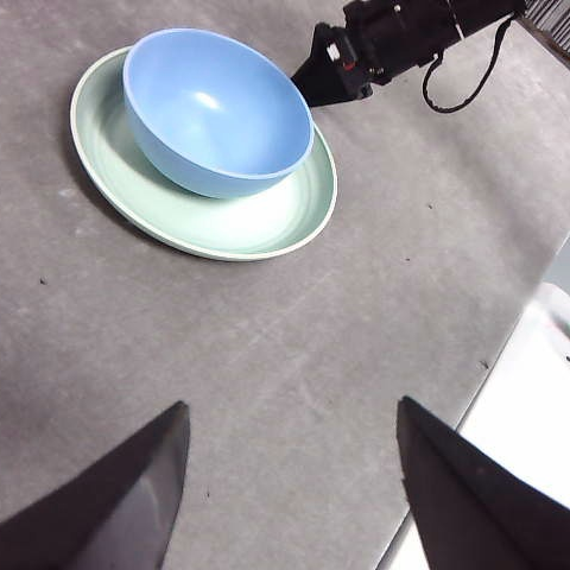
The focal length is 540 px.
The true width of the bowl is 14 cm.
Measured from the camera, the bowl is 44 cm away.
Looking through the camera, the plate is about 41 cm away.
